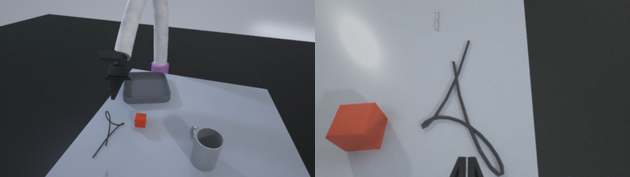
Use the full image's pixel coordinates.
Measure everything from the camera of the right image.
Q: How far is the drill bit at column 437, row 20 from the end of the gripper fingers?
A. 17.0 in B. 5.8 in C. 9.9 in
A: C
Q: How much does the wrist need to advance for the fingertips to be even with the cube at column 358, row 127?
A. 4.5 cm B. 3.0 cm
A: A
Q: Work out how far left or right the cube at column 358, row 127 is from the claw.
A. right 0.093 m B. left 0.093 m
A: B
